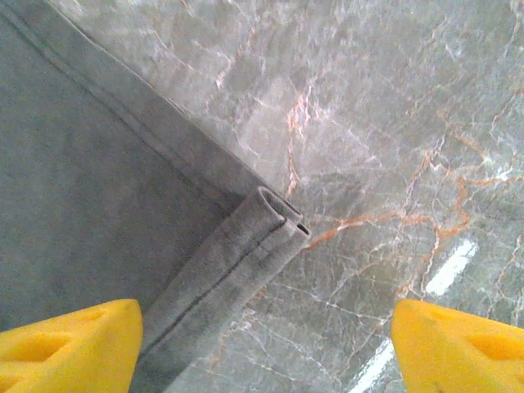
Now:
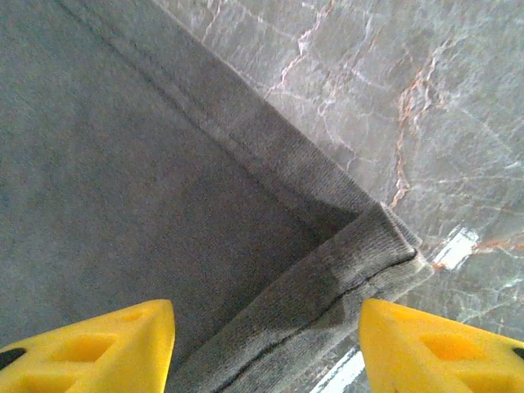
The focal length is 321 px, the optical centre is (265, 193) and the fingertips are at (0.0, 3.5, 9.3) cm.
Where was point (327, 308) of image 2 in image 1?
[233, 267]
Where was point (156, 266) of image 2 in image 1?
[120, 249]
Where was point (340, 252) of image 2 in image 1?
[233, 223]
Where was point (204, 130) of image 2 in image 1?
[151, 147]
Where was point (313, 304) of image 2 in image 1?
[223, 264]
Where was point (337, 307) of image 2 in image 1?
[241, 266]
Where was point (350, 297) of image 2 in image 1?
[249, 258]
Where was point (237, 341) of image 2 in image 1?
[173, 296]
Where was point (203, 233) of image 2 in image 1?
[152, 222]
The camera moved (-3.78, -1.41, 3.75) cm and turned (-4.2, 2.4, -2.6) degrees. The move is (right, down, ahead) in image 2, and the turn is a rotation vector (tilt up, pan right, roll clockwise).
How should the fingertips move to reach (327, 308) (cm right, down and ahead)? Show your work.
Same point in image 1: (233, 267)
Lens distortion: small
Corrected for the turn = (233, 267) rotated by (4.2, -2.4, 2.6) degrees = (217, 241)
Disparity in x = 217 − 327 = -110 px
Pixels from centre = 217 − 265 = -48 px
Depth = (focal length × move right − pixels from centre × move ahead) / disparity = (321 × (-3.78) − (-48) × 3.75) / (-110) = (-1213.38 − (-180)) / (-110) = -1033.38 / (-110) = 9.4 cm
Right of the camera = (x − centre x) × depth / focal length = (327 − 265) × 9.4 / 321 = 1.8 cm
Down from the camera = (y − centre y) × depth / focal length = (308 − 193) × 9.4 / 321 = 3.4 cm
From the fingertips = (right, down, depth) − fingertips = (1.8, 3.4, 9.4) − (0.0, 3.5, 9.3) = (1.8, -0.1, 0.1) cm
Between the fingers? yes
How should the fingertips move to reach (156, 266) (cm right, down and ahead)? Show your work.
Same point in image 1: (120, 249)
Lens distortion: small
Corrected for the turn = (120, 249) rotated by (4.2, -2.4, 2.6) degrees = (103, 219)
Disparity in x = 103 − 156 = -53 px
Pixels from centre = 103 − 265 = -162 px
Depth = (focal length × move right − pixels from centre × move ahead) / disparity = (321 × (-3.78) − (-162) × 3.75) / (-53) = (-1213.38 − (-607.5)) / (-53) = -605.88 / (-53) = 11.4 cm
Right of the camera = (x − centre x) × depth / focal length = (156 − 265) × 11.4 / 321 = -3.9 cm
Down from the camera = (y − centre y) × depth / focal length = (266 − 193) × 11.4 / 321 = 2.6 cm
From the fingertips = (right, down, depth) − fingertips = (-3.9, 2.6, 11.4) − (0.0, 3.5, 9.3) = (-3.9, -0.9, 2.1) cm
Between the fingers? no
